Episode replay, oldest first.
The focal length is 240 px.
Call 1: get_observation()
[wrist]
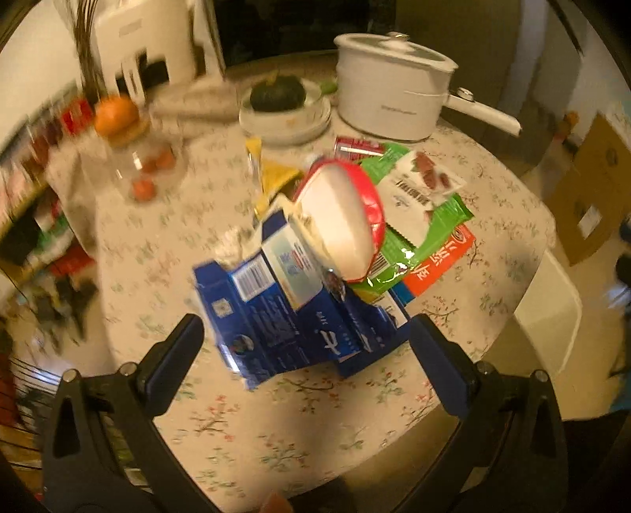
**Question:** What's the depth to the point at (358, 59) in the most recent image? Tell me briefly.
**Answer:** That's 286 millimeters.

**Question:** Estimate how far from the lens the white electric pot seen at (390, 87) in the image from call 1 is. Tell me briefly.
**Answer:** 298 millimeters, roughly.

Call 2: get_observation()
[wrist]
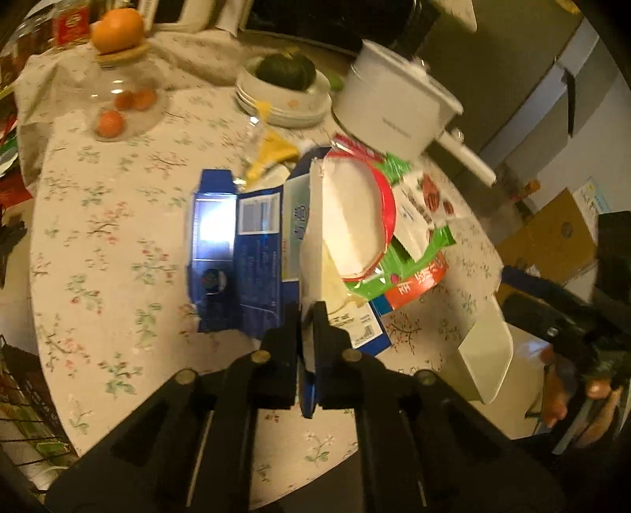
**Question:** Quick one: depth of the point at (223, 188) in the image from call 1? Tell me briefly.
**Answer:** Roughly 348 millimeters from the viewpoint.

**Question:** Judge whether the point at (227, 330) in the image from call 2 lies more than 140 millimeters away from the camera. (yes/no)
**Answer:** Yes.

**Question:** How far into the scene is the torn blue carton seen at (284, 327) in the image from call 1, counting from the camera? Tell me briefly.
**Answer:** 196 millimeters from the camera.

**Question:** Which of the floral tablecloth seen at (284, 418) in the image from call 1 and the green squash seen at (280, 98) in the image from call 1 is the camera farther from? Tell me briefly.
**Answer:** The green squash is the more distant one.

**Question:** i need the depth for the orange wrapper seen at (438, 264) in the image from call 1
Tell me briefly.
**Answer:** The orange wrapper seen at (438, 264) in the image from call 1 sits about 202 millimeters away.

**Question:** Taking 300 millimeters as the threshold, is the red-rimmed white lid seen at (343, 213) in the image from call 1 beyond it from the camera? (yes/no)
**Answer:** No.

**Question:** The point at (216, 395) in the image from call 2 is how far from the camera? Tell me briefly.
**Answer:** Close to 64 millimeters.

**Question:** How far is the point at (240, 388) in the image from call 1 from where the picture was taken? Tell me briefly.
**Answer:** Roughly 205 millimeters from the viewpoint.

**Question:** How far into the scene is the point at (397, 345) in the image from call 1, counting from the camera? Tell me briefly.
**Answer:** About 204 millimeters from the camera.

